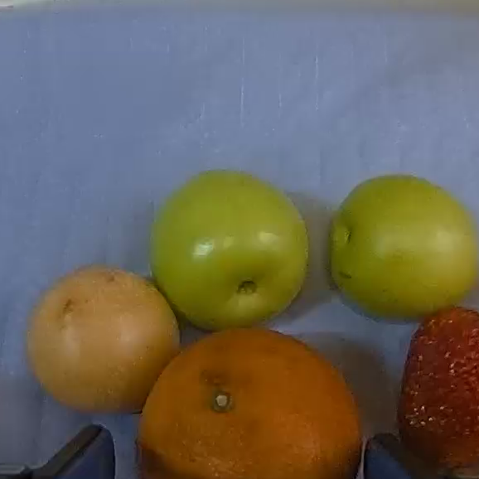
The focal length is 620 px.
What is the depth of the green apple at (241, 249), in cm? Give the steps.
Physical span ≈ 4.7 cm
Endpoints: (151, 249), (307, 249)
Apparent span = 307 − 151 = 156 px
Depth = focal length × physical span / apparent span = 620 × 4.7 / 156 = 18.7 cm
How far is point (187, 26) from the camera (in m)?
0.260
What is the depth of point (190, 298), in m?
0.181
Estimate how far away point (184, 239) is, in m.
0.180
